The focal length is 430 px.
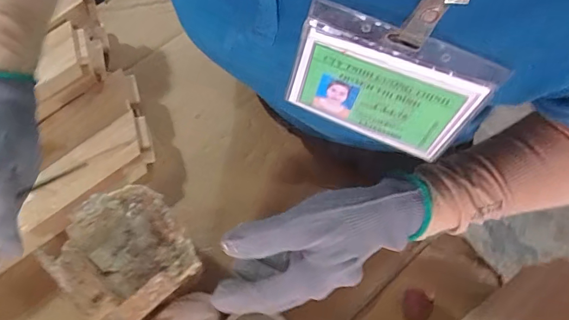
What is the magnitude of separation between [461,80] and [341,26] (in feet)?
0.21

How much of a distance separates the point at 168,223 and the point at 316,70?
24.7 cm

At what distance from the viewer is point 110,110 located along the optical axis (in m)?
0.56

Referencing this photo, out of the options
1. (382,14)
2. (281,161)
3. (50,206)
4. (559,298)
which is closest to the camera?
(382,14)

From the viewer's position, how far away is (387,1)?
0.22 meters

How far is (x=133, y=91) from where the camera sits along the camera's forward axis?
583 mm

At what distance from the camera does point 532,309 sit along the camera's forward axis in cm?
43.8

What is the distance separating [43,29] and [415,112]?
33.1 cm

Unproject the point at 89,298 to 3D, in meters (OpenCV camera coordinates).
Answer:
(-0.178, 0.125, 0.374)

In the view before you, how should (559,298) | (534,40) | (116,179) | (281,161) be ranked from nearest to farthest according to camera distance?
(534,40), (559,298), (116,179), (281,161)

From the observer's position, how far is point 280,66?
0.967 feet

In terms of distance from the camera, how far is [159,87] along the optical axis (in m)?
0.64

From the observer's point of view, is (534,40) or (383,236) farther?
(383,236)

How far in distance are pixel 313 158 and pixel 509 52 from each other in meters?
0.42

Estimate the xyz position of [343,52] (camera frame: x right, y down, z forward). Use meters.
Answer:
(0.031, -0.059, 0.239)

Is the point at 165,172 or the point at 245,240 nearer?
the point at 245,240

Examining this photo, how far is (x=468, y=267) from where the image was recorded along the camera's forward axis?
61.1 cm

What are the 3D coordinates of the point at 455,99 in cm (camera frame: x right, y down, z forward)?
(8.7, -3.2, 23.8)

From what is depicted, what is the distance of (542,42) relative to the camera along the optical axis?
0.659 ft

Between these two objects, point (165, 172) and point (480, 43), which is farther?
point (165, 172)

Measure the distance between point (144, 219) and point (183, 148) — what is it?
0.18 meters

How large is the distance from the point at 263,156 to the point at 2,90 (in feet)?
1.19

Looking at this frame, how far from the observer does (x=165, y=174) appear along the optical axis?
1.937 feet
